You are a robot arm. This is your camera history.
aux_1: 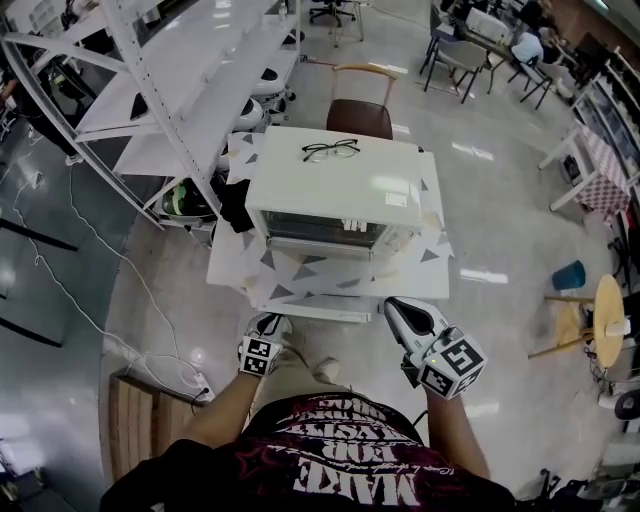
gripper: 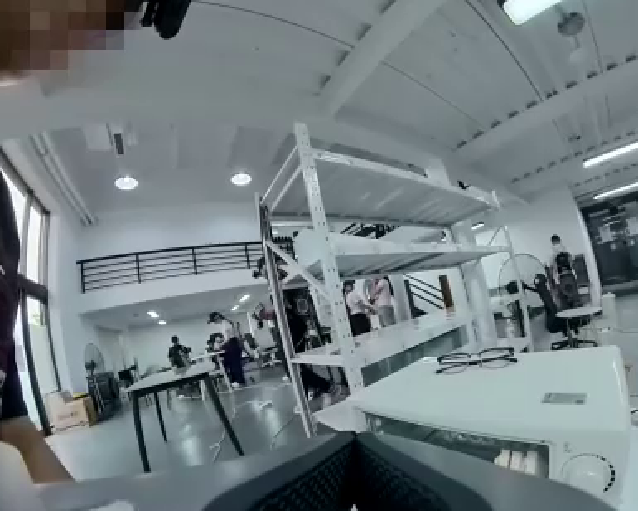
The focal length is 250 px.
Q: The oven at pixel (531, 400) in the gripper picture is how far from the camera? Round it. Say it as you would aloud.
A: Nineteen centimetres.
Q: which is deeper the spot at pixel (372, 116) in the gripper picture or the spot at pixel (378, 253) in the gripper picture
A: The spot at pixel (372, 116) in the gripper picture.
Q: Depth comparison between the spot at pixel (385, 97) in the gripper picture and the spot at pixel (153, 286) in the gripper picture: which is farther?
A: The spot at pixel (153, 286) in the gripper picture.
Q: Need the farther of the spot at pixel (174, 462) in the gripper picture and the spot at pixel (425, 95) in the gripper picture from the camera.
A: The spot at pixel (425, 95) in the gripper picture.
